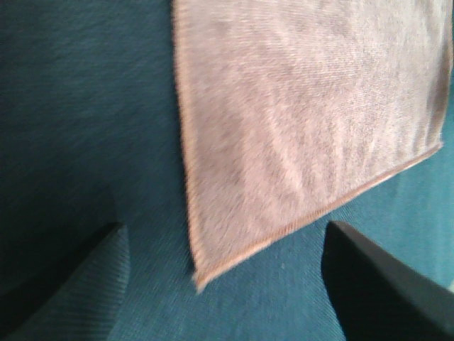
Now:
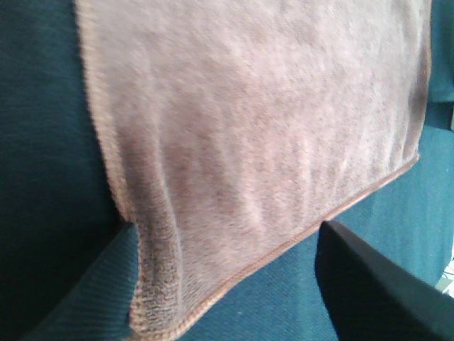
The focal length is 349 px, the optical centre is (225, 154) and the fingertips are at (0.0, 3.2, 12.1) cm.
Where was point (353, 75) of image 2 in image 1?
[381, 64]
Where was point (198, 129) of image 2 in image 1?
[255, 104]
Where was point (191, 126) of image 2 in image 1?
[249, 101]
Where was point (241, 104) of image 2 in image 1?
[288, 85]
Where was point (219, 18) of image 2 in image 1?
[272, 11]
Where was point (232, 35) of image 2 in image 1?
[281, 26]
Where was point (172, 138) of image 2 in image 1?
[235, 109]
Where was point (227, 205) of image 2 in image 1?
[274, 169]
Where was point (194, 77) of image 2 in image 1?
[252, 60]
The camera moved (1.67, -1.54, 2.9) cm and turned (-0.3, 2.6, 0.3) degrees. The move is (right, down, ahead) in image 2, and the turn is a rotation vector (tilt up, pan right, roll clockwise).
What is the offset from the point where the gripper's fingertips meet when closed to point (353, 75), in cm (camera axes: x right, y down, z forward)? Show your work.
Match in image 1: (381, 64)
Lens distortion: small
With the camera's turn undone = (381, 64) rotated by (0.3, -2.6, -0.3) degrees = (362, 63)
Disparity in y = 63 − 75 = -12 px
Pixels from centre = 63 − 154 = -91 px
Depth = (focal length × move down − pixels from centre × move ahead) / disparity = (349 × (-1.54) − (-91) × 2.9) / (-12) = (-537.46 − (-263.9)) / (-12) = -273.56 / (-12) = 22.8 cm
Right of the camera = (x − centre x) × depth / focal length = (353 − 225) × 22.8 / 349 = 8.4 cm
Down from the camera = (y − centre y) × depth / focal length = (75 − 154) × 22.8 / 349 = -5.2 cm
From the fingertips = (right, down, depth) − fingertips = (8.4, -5.2, 22.8) − (0.0, 3.2, 12.1) = (8.4, -8.4, 10.7) cm
Between the fingers? no
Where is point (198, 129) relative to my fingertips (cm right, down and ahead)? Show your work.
Match in image 1: (255, 104)
Lens distortion: small
With the camera's turn undone = (255, 104) rotated by (0.3, -2.6, -0.3) degrees = (239, 102)
Disparity in x = 239 − 198 = 41 px
Pixels from centre = 239 − 225 = 14 px
Depth = (focal length × move right − pixels from centre × move ahead) / disparity = (349 × 1.67 − 14 × 2.9) / 41 = (582.83 − 40.6) / 41 = 542.23 / 41 = 13.2 cm
Right of the camera = (x − centre x) × depth / focal length = (198 − 225) × 13.2 / 349 = -1.0 cm
Down from the camera = (y − centre y) × depth / focal length = (129 − 154) × 13.2 / 349 = -0.9 cm
From the fingertips = (right, down, depth) − fingertips = (-1.0, -0.9, 13.2) − (0.0, 3.2, 12.1) = (-1.0, -4.1, 1.1) cm
Between the fingers? no
